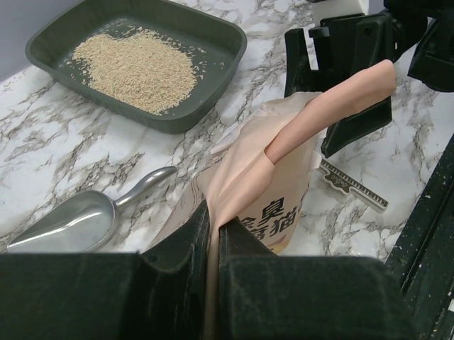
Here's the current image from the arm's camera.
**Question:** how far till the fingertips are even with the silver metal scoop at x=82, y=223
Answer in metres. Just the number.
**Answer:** 0.114

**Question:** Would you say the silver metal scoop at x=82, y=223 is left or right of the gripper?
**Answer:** left

